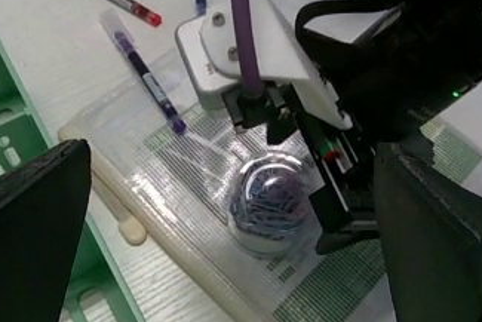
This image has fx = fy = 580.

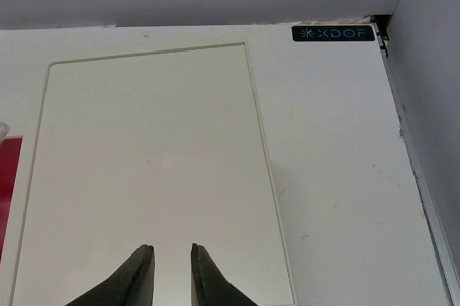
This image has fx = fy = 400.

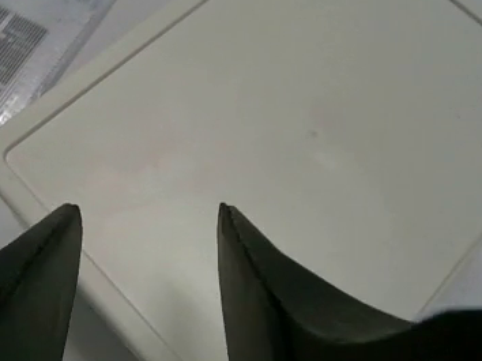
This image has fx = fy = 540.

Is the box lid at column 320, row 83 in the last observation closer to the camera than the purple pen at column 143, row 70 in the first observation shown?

yes

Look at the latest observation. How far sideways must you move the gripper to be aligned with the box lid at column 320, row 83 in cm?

right 7.1 centimeters

